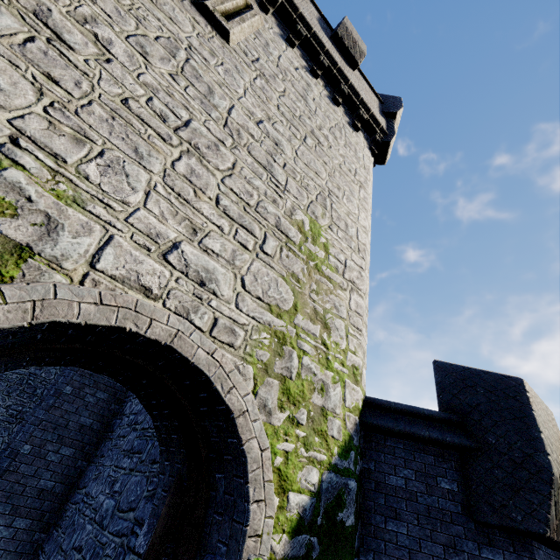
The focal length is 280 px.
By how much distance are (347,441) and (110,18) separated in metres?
6.39

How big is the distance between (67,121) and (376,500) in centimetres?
574

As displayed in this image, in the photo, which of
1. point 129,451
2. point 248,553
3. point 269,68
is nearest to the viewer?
point 248,553

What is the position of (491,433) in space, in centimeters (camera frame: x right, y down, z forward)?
(297, 216, 393)

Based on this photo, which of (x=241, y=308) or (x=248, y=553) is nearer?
(x=248, y=553)

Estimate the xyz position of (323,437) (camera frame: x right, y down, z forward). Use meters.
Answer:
(0.54, 1.96, 3.50)

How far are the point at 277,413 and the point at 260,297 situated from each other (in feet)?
4.57

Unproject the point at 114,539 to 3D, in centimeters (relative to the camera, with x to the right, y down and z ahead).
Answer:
(-260, 406, 439)

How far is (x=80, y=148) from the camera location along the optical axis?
2.76 m

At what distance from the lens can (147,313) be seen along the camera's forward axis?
2488 mm

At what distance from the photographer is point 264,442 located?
280 centimetres

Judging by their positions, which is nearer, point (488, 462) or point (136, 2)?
point (488, 462)

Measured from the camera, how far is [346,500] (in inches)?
133

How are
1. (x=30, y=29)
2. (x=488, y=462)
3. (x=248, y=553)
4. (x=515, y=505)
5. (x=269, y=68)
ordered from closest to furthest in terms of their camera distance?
(x=248, y=553) → (x=30, y=29) → (x=515, y=505) → (x=488, y=462) → (x=269, y=68)

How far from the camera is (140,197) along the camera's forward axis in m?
3.00

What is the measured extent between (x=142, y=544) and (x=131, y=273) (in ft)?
11.1

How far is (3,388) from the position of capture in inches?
560

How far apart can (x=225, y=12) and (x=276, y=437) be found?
7.73 meters

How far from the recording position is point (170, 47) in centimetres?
426

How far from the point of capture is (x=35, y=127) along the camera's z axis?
2545 millimetres

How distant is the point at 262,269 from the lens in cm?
385

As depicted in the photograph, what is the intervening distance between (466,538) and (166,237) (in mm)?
5132
